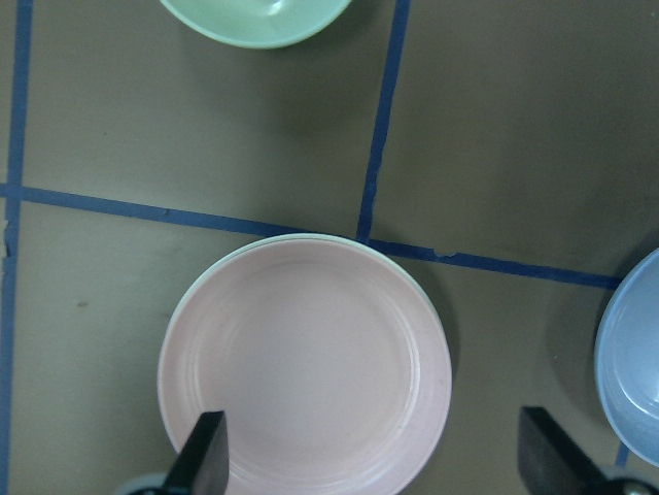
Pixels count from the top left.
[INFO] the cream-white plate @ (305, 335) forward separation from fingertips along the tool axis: 7.5 inches.
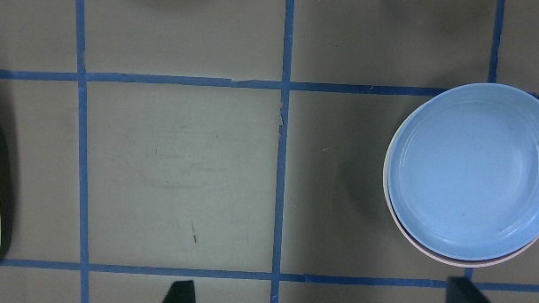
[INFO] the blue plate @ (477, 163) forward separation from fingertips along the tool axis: 13.1 inches.
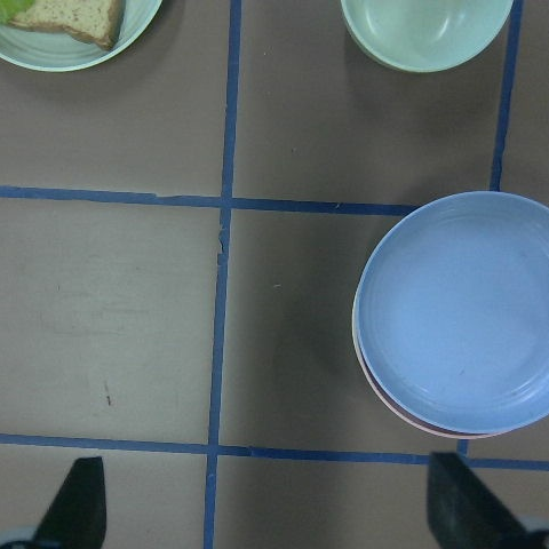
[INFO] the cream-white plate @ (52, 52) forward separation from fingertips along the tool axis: 12.9 inches.
